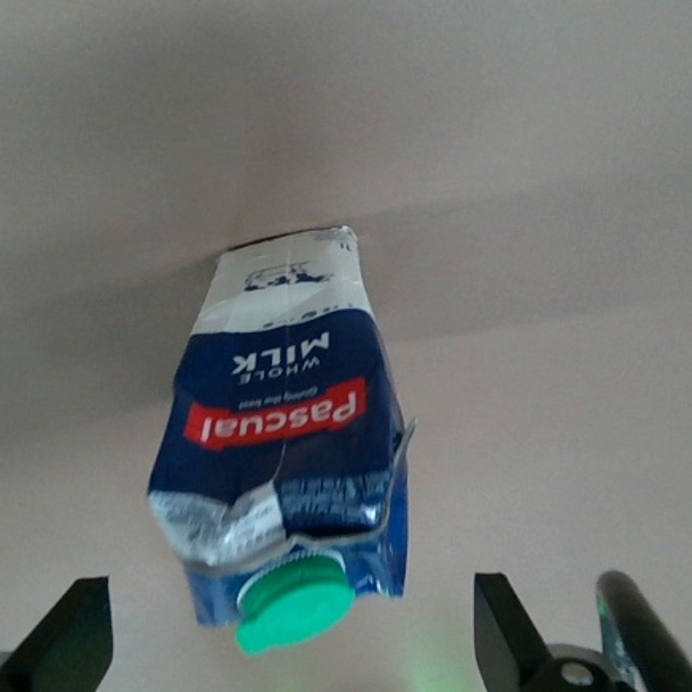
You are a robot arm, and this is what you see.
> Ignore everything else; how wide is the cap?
About 3.4 centimetres
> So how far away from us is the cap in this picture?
About 16.5 centimetres
